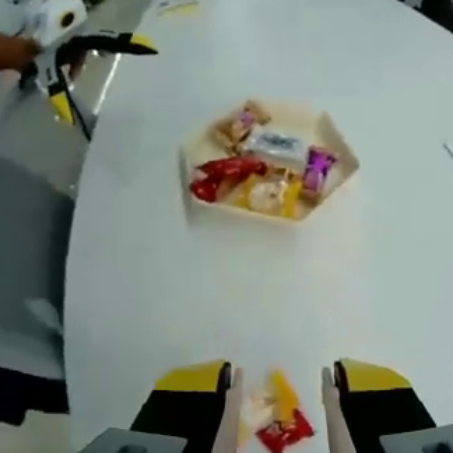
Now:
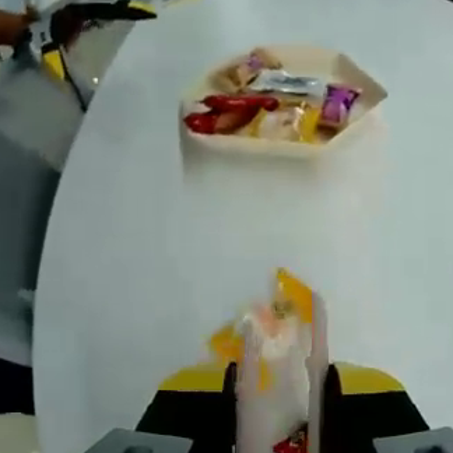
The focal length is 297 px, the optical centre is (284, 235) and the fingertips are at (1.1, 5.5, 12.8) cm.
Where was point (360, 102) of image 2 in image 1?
[336, 168]
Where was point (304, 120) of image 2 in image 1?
[287, 192]
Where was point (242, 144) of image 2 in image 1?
[236, 212]
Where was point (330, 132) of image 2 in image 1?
[310, 203]
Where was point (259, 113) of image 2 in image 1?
[250, 178]
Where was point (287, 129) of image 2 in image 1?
[273, 201]
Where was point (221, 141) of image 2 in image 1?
[219, 207]
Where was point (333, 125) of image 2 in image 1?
[312, 194]
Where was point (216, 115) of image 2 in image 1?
[215, 183]
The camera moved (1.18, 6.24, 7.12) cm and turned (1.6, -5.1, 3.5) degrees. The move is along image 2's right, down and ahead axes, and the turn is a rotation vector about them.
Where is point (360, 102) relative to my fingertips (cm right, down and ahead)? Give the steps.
In image 1: (336, 168)
Lens distortion: too large to triangulate
Estimated depth ≈ 29.1 cm
Right of the camera ≈ 8.2 cm
Down from the camera ≈ -14.4 cm
From the fingertips = (right, down, depth) - fingertips = (8.2, -14.4, 29.1) - (1.1, 5.5, 12.8) = (7.1, -19.9, 16.3) cm
Between the fingers? no
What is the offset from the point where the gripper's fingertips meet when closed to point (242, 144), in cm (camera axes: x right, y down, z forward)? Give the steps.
In image 1: (236, 212)
Lens distortion: small
Without the rotation = (236, 212) rotated by (-1.6, 5.1, -3.5) degrees = (262, 223)
Disparity in y = 223 - 144 = 79 px
Pixels from centre = 223 - 235 = -12 px
Depth = (focal length * move down - pixels from centre * move ahead) / disparity = (297 * 6.24 - (-12) * 7.12) / 79 = (1853.28 - (-85.44)) / 79 = 1938.72 / 79 = 24.5 cm
Right of the camera ≈ -3.6 cm
Down from the camera ≈ -7.8 cm
From the fingertips = (right, down, depth) - fingertips = (-3.6, -7.8, 24.5) - (1.1, 5.5, 12.8) = (-4.7, -13.3, 11.7) cm
Between the fingers? no
